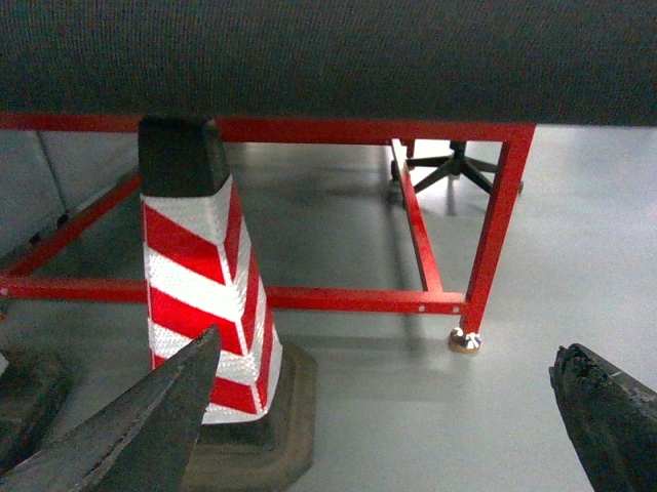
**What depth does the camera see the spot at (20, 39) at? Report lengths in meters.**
0.142 meters.

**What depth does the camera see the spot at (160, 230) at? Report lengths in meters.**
0.575 meters.

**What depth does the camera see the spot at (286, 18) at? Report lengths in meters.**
0.137 meters.

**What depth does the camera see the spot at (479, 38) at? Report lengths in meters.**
0.140 meters.

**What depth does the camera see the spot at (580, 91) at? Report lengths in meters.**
0.151 meters.

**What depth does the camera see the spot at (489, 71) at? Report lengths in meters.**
0.146 meters.

